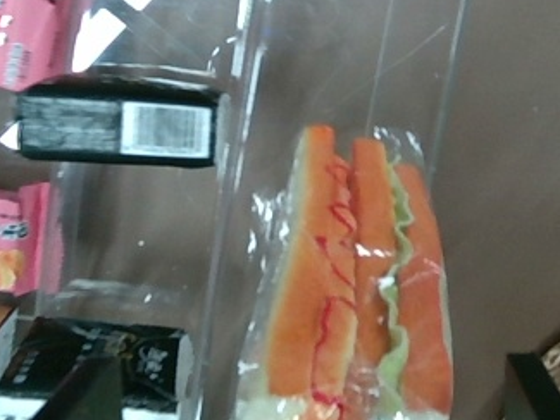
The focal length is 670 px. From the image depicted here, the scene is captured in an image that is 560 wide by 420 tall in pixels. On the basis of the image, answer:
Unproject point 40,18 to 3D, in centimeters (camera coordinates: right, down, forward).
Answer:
(-11.2, -9.1, 31.9)

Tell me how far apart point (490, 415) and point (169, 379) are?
25.1 centimetres

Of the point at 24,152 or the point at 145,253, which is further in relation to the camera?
the point at 145,253

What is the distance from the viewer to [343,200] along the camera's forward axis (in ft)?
0.705

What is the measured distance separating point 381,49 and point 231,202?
129 millimetres

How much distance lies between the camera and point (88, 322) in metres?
0.327

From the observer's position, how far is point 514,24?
37.7cm

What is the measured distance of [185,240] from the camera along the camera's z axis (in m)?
0.418

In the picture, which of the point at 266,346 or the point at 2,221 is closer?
the point at 266,346

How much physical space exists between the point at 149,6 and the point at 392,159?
20.4 cm

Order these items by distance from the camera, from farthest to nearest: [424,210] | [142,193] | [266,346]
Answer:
1. [142,193]
2. [424,210]
3. [266,346]

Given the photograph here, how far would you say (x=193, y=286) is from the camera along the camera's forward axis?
0.425m

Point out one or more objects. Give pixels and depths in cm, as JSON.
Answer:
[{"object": "sandwich", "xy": [350, 314], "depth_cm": 18.1}]

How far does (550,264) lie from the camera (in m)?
0.420

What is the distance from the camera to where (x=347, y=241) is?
0.659 ft

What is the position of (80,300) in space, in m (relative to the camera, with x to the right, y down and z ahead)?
(-0.116, 0.052, 0.414)

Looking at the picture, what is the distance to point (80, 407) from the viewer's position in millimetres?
128

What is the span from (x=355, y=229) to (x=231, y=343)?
0.246 meters
